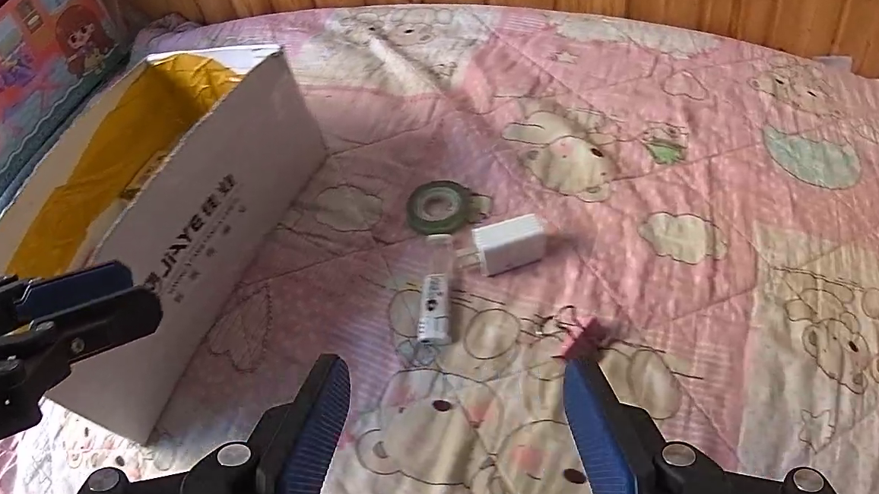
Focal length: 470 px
To reach the horizontal middle of the picture, the white cardboard box at (187, 236) must slide right.
Carrying the green tape roll at (440, 205) to the white cardboard box at (187, 236) means a horizontal move to the left in the frame.
